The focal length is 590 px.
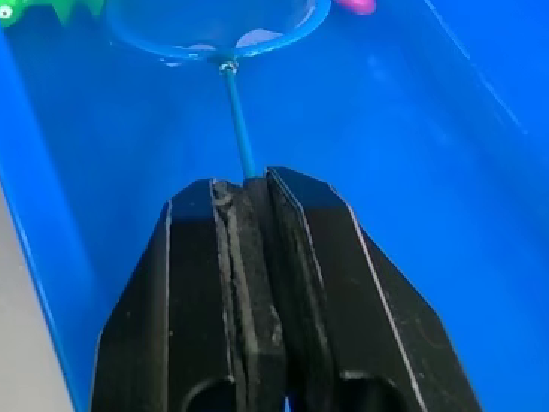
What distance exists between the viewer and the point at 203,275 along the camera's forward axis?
6.7 cm

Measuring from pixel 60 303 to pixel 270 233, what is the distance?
3.9 centimetres

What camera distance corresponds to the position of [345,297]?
0.065 m

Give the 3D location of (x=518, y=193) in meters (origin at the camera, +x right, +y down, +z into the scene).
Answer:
(0.088, -0.005, 0.224)

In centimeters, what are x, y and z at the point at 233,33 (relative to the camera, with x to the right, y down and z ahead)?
(-1.4, -5.9, 19.5)

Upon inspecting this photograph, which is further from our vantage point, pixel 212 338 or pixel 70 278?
pixel 70 278

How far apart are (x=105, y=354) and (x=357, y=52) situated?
19.6 centimetres

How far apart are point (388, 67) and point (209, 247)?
18.3cm

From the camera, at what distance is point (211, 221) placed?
0.075 meters

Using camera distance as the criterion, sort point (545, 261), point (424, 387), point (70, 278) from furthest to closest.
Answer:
point (545, 261)
point (70, 278)
point (424, 387)

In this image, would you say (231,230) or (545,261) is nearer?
(231,230)

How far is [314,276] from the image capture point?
0.067 meters

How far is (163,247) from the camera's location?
0.230 feet

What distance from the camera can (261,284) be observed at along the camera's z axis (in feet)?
0.225

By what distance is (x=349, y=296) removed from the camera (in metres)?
0.066

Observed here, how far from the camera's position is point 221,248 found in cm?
7.1

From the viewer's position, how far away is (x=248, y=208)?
0.080m

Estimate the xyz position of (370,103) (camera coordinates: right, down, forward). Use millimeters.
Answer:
(36, -39, 224)

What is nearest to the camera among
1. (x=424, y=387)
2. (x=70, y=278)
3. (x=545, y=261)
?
(x=424, y=387)

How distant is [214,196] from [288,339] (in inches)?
0.90

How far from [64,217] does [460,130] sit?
0.566 feet
